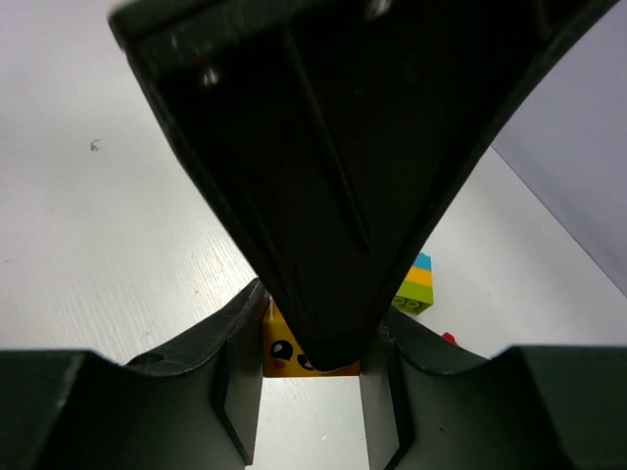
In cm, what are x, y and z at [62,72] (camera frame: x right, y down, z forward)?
(-28.9, -18.7, 44.5)

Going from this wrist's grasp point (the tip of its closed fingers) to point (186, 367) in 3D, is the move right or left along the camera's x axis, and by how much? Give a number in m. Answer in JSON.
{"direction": "left", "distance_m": 0.022}

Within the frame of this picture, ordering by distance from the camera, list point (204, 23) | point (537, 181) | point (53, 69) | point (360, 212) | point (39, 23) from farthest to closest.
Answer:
point (537, 181), point (39, 23), point (53, 69), point (360, 212), point (204, 23)

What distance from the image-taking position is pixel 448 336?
380mm

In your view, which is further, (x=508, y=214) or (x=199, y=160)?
(x=508, y=214)

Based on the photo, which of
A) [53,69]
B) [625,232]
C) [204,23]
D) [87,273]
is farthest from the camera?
[625,232]

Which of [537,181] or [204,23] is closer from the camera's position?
[204,23]

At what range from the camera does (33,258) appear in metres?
0.326

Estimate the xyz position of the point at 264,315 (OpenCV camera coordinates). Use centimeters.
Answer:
(-1.5, 2.6, 12.3)

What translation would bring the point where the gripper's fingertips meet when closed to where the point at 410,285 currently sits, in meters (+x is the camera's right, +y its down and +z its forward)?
(0.102, 0.032, 0.240)

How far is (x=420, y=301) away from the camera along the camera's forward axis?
0.383 meters

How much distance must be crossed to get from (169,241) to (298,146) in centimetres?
33.5

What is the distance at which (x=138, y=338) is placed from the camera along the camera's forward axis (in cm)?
31.6

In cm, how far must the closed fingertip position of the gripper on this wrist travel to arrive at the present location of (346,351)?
5.1

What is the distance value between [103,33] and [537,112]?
2.088 ft

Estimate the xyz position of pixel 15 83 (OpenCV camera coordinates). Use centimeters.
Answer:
(-32.3, -16.4, 41.7)

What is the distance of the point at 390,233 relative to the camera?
79 millimetres

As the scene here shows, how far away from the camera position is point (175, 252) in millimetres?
367

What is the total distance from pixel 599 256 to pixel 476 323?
30.3cm

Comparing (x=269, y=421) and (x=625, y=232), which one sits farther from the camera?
(x=625, y=232)

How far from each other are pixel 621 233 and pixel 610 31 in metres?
0.273

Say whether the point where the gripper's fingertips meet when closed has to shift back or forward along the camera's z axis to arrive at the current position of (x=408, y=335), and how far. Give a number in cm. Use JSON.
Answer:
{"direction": "back", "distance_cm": 6.1}

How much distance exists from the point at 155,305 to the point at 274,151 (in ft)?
1.014

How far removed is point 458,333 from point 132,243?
1.129ft

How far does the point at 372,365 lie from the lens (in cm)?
9.3

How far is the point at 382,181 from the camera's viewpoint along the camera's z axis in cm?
7.2

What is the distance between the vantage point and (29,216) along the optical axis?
344 millimetres
